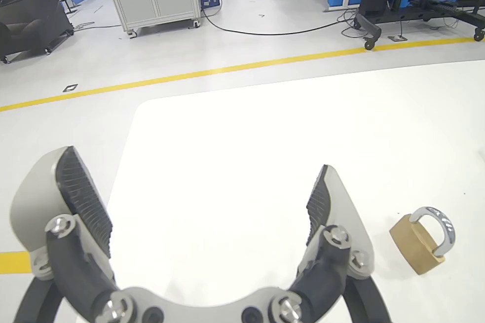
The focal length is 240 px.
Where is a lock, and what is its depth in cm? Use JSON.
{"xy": [419, 242], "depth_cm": 19.0}
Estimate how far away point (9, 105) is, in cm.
203.2
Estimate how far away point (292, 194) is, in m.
0.273
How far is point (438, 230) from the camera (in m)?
0.219
